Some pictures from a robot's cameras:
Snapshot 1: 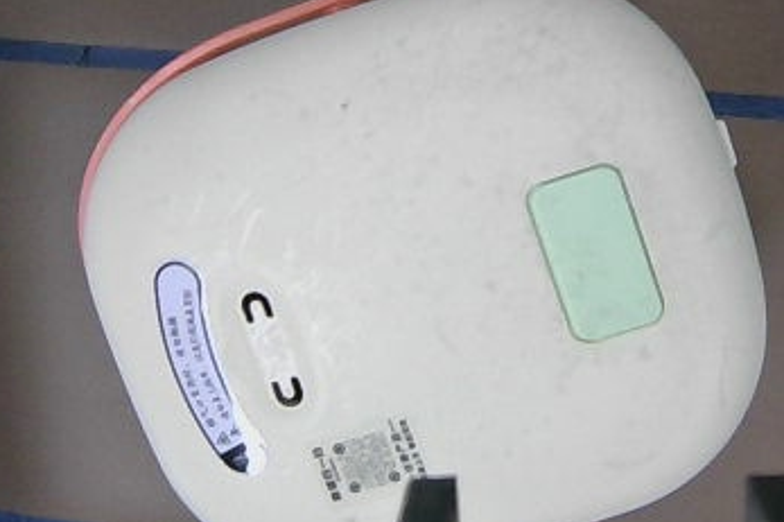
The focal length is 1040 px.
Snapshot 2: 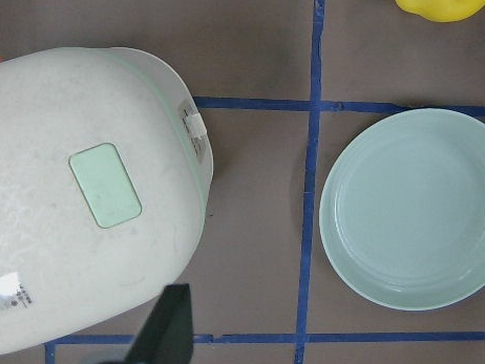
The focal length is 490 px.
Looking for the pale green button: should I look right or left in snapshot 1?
Right
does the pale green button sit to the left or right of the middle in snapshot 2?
Left
